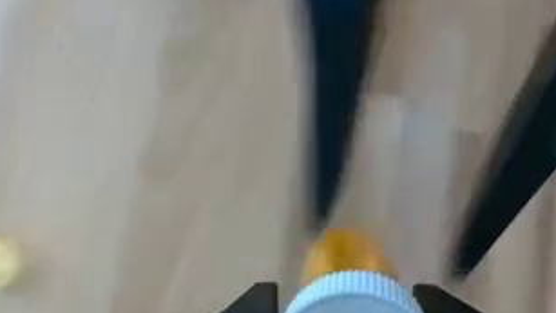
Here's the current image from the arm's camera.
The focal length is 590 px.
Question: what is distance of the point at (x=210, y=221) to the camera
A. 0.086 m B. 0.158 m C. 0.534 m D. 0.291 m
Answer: D

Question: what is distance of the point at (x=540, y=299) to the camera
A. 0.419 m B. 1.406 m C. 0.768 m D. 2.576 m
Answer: A

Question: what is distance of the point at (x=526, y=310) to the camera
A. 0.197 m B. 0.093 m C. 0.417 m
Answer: C

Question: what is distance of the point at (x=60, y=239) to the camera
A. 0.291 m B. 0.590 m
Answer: A

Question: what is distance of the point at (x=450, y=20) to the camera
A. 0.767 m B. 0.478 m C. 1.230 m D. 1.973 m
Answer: B

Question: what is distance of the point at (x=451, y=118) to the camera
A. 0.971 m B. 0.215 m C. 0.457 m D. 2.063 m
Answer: C

